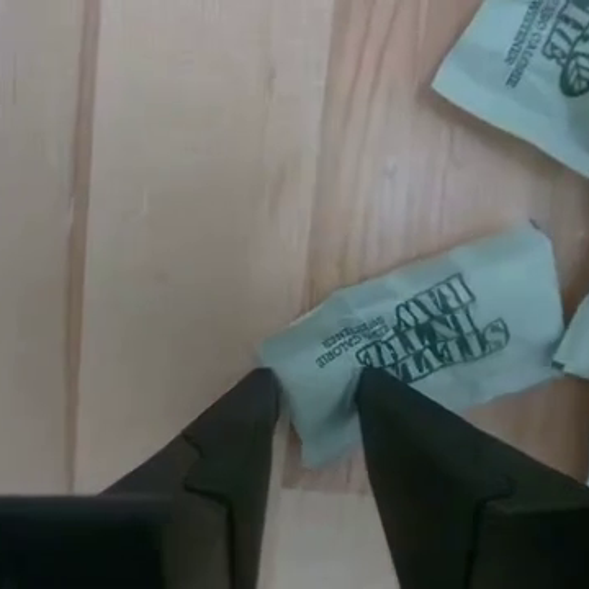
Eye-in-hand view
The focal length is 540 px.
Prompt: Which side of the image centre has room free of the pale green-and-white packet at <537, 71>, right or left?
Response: left

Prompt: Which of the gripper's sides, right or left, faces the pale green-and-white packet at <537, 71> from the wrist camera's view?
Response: right

